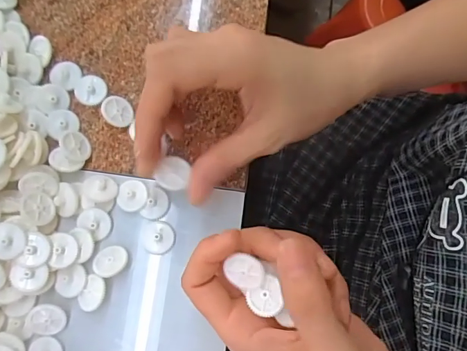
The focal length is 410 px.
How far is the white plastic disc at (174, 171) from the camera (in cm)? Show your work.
Opposite edges: (153, 173), (190, 173)
Real size ≈ 2.2 cm
Size in the image = 190 − 153 = 37 px
Distance from the camera = focal length × real size ÷ size in the image = 410 × 2.2 ÷ 37 = 24.4 cm
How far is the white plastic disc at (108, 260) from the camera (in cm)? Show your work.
Opposite edges: (92, 262), (128, 262)
Real size ≈ 2.2 cm
Size in the image = 128 − 92 = 36 px
Distance from the camera = focal length × real size ÷ size in the image = 410 × 2.2 ÷ 36 = 25.1 cm
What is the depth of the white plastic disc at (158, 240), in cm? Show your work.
Opposite edges: (158, 220), (158, 255)
Real size ≈ 2.2 cm
Size in the image = 255 − 220 = 35 px
Distance from the camera = focal length × real size ÷ size in the image = 410 × 2.2 ÷ 35 = 25.8 cm
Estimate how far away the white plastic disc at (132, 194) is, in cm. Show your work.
Opposite edges: (132, 179), (132, 212)
Real size ≈ 2.2 cm
Size in the image = 212 − 179 = 33 px
Distance from the camera = focal length × real size ÷ size in the image = 410 × 2.2 ÷ 33 = 27.3 cm
